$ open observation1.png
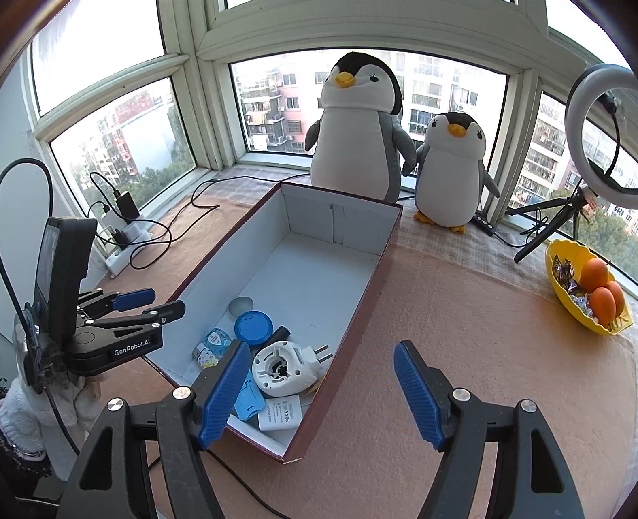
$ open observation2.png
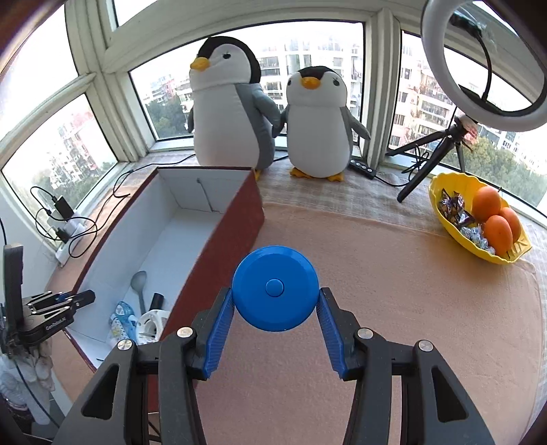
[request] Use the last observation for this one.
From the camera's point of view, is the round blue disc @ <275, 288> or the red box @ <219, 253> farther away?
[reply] the red box
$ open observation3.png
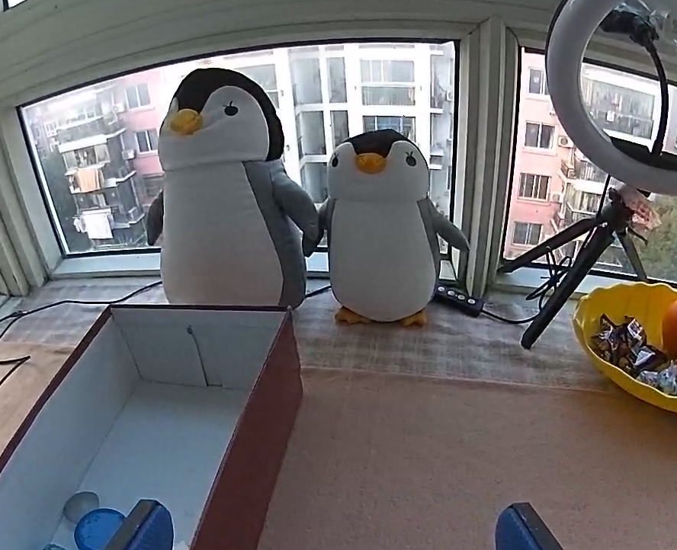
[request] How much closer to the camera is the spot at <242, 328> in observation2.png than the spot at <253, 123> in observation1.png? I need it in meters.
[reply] 0.369 m
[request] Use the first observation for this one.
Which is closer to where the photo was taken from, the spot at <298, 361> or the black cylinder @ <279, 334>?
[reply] the spot at <298, 361>
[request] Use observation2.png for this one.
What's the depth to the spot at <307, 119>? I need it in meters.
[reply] approx. 0.309 m
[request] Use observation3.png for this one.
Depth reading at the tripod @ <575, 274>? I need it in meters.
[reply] approx. 0.467 m
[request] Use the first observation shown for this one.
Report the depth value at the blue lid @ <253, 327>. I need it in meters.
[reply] approx. 0.296 m
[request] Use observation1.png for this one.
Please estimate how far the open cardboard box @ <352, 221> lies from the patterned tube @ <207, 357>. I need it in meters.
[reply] approx. 0.273 m
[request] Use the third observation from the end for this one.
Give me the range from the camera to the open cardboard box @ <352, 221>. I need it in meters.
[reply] approx. 0.364 m
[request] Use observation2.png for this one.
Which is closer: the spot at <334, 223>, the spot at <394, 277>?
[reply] the spot at <394, 277>
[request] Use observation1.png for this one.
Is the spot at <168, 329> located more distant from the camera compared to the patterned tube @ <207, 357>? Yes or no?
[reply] no
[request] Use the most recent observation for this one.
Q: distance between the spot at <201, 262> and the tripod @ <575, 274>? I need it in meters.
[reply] approx. 0.411 m
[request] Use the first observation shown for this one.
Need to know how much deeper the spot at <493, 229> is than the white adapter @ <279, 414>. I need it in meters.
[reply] approx. 0.194 m
